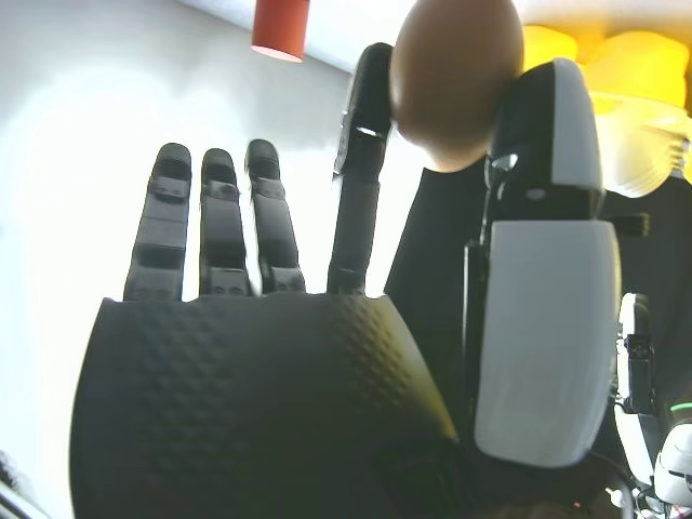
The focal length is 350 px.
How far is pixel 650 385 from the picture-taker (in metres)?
0.301

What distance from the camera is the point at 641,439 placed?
302 mm

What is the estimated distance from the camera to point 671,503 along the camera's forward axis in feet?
0.900

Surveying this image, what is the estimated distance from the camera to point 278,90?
13.44 inches

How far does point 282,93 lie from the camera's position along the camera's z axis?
0.345 metres

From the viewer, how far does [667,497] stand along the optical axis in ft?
0.893

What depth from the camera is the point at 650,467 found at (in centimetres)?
29.9

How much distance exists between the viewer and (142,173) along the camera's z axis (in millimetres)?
291

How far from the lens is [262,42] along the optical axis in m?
0.190
